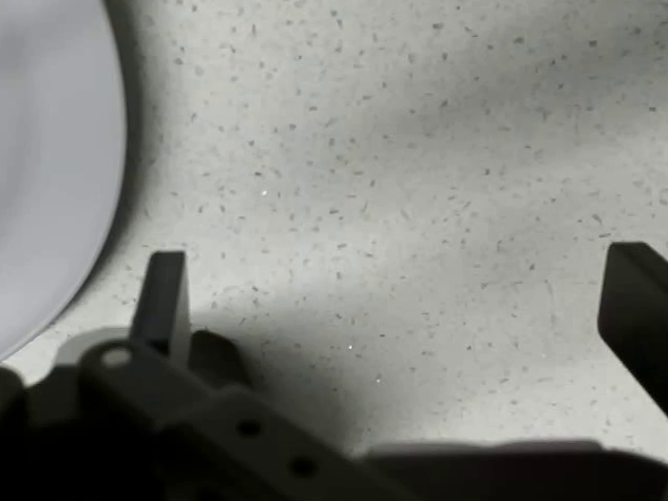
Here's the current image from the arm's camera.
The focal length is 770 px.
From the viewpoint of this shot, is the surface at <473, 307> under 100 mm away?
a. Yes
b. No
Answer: b
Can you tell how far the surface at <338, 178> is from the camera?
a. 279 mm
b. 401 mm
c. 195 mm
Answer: a
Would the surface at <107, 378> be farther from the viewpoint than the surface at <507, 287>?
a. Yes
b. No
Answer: b
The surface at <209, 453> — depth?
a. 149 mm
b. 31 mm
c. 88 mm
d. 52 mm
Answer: c
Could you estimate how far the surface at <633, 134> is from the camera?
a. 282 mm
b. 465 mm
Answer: a
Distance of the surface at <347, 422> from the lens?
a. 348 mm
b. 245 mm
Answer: a
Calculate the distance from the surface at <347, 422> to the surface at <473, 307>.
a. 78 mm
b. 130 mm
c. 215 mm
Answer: a
